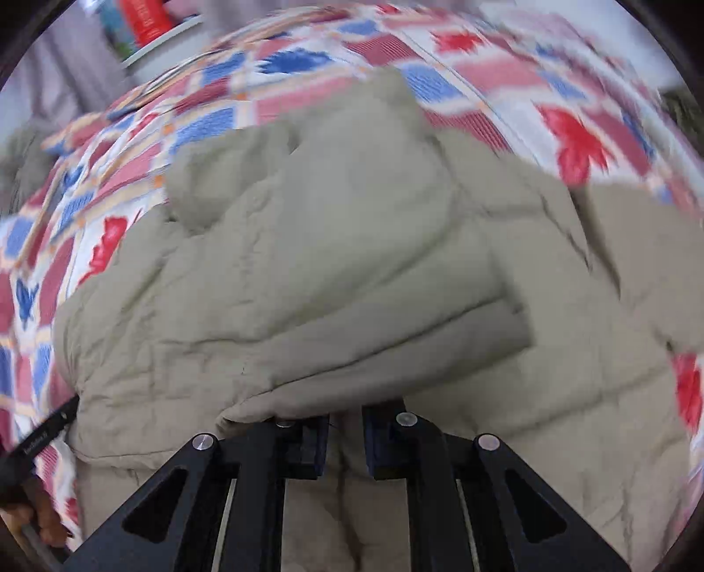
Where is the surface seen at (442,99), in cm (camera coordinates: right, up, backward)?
(11.5, 23.7, -23.7)

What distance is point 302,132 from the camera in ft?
0.561

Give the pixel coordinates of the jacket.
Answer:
(352, 263)

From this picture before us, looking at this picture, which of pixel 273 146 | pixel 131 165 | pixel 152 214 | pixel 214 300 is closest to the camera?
pixel 214 300

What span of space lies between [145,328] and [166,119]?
328 mm

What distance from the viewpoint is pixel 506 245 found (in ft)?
0.459

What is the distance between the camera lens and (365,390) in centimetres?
7.9

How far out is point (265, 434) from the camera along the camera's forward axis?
7.1 cm

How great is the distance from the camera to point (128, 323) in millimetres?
158

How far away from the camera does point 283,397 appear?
0.261 ft

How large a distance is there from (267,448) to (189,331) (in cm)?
11.2

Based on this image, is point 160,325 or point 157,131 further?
point 157,131

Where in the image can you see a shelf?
(162, 39)

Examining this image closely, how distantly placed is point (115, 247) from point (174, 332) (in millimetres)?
214

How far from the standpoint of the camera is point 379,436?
7.5 centimetres

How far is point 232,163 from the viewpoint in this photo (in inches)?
6.65

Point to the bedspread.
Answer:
(572, 131)

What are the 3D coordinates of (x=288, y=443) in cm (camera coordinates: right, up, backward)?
(-1.7, -4.4, -7.4)
